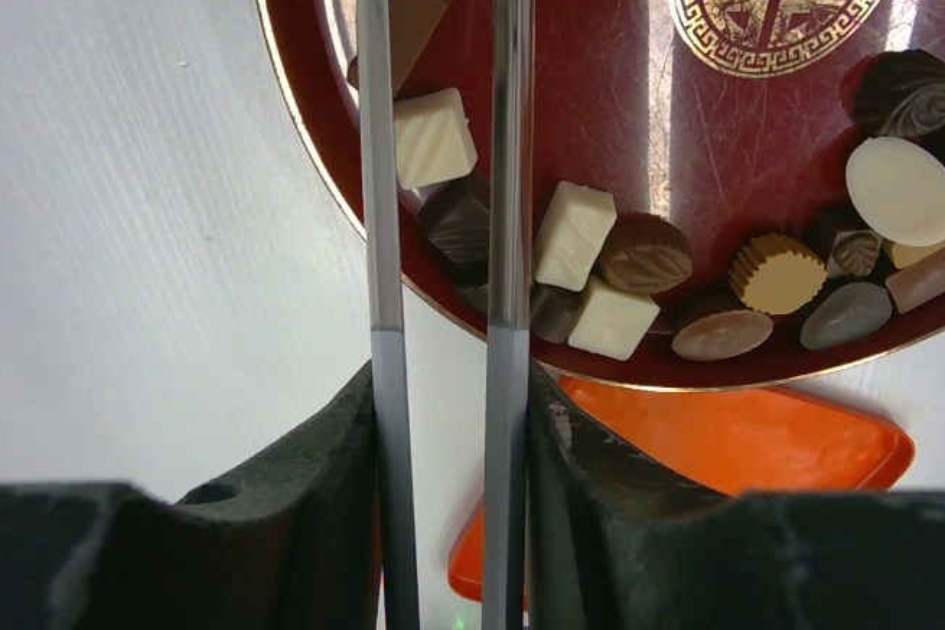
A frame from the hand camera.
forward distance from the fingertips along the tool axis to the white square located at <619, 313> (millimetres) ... 58
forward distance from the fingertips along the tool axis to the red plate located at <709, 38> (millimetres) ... 102
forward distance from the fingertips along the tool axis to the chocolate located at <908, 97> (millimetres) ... 86
